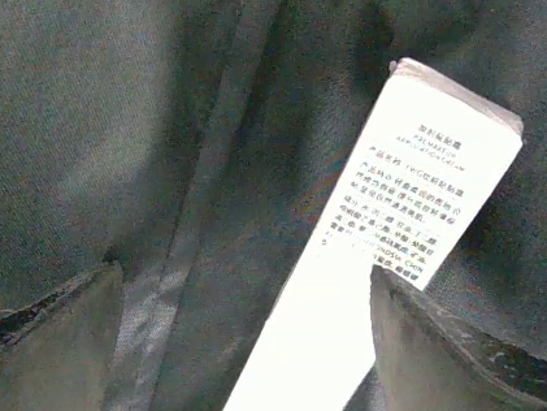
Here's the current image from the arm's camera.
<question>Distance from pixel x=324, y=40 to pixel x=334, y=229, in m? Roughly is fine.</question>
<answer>0.05 m</answer>
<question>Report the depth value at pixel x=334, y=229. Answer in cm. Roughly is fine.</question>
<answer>15 cm</answer>
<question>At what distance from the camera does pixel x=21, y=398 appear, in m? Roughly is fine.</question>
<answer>0.09 m</answer>
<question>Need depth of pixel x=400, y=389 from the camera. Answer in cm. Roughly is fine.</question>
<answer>11 cm</answer>
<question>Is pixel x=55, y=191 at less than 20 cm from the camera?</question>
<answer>yes</answer>
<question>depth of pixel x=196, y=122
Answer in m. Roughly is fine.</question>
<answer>0.13 m</answer>
